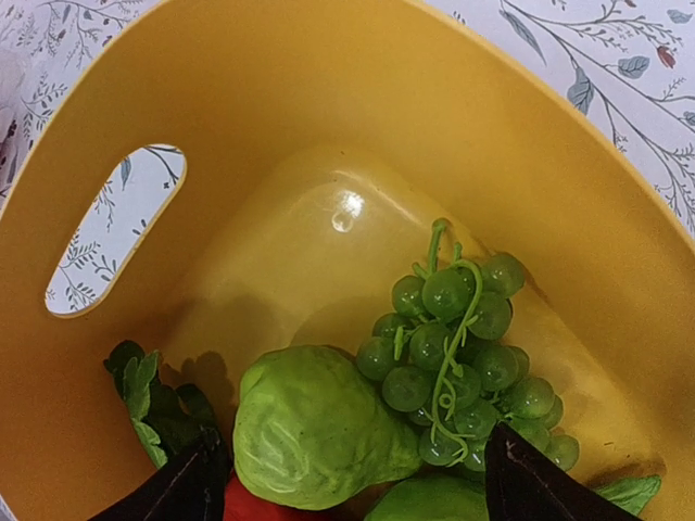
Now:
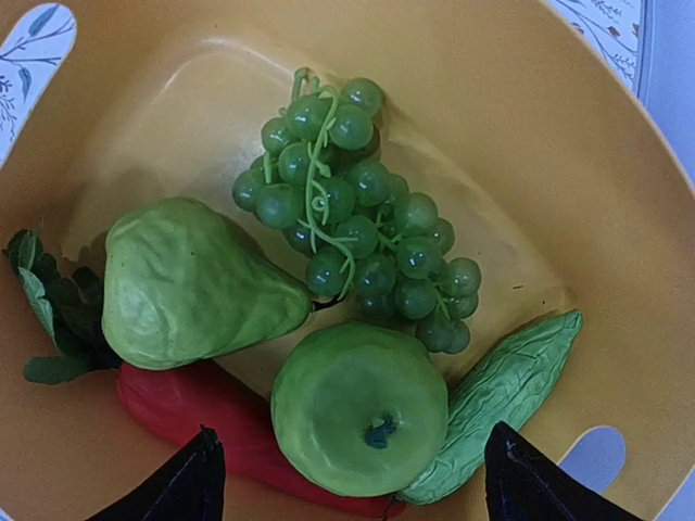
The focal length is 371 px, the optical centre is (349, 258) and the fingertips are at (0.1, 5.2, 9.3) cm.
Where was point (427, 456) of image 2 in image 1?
out of view
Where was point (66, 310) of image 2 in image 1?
[167, 425]
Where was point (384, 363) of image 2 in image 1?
out of view
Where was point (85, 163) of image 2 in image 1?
[193, 281]
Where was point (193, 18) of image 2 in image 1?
[318, 144]
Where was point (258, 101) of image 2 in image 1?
[387, 246]
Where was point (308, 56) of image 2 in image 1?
[445, 209]
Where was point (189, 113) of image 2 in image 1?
[309, 247]
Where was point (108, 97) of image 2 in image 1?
[221, 220]
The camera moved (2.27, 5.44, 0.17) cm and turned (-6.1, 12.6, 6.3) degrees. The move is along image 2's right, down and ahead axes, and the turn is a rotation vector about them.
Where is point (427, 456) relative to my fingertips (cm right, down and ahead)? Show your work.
Match in image 1: out of view, so can't triangulate
Depth by eye ~ 12.2 cm
Right of the camera ~ 2.9 cm
Down from the camera ~ 7.4 cm
Offset = (right, down, depth) - fingertips = (2.9, 7.4, 12.2) - (0.1, 5.2, 9.3) = (2.8, 2.2, 2.9) cm
Between the fingers? no
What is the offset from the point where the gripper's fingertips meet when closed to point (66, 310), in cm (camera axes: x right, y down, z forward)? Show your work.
Match in image 1: (167, 425)
Lens distortion: too large to triangulate
Depth by eye ~ 14.6 cm
Right of the camera ~ -14.0 cm
Down from the camera ~ 2.6 cm
Offset = (right, down, depth) - fingertips = (-14.0, 2.6, 14.6) - (0.1, 5.2, 9.3) = (-14.1, -2.6, 5.3) cm
Between the fingers? no
